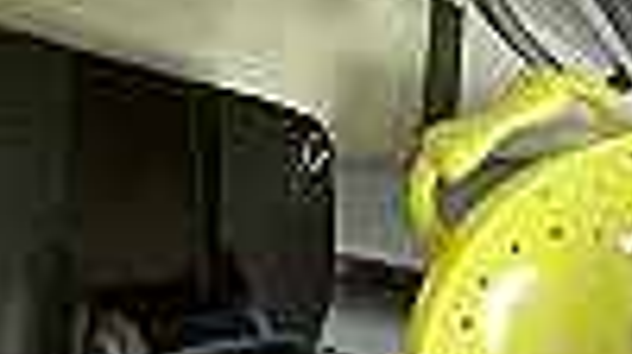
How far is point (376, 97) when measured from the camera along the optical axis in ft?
4.700

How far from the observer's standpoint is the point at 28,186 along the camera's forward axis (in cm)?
48.0

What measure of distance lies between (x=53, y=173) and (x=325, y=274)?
42.1 centimetres

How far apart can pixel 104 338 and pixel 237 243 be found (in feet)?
0.784

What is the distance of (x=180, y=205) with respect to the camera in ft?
2.142

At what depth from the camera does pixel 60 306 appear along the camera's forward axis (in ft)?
1.532

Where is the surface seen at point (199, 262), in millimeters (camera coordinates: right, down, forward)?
(-133, 97, 657)

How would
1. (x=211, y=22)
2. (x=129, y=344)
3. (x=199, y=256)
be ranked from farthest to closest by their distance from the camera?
(x=211, y=22), (x=199, y=256), (x=129, y=344)

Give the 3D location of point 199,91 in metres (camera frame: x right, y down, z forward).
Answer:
(-0.143, -0.104, 0.692)

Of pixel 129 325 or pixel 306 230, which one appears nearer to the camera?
pixel 129 325

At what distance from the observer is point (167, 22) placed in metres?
0.935

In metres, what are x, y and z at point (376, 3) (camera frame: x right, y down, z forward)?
(0.149, -0.434, 1.410)

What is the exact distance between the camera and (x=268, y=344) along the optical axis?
492 mm

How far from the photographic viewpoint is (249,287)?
2.261 ft

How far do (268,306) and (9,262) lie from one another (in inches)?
12.82

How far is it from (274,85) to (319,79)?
14.6 cm

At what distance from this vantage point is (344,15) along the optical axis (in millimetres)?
1310

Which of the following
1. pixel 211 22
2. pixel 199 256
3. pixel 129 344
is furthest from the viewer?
pixel 211 22

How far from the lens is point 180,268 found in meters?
0.637

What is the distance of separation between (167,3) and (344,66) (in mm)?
498

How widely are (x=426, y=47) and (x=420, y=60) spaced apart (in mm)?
59

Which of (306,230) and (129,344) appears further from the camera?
(306,230)

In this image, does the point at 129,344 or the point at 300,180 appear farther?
the point at 300,180
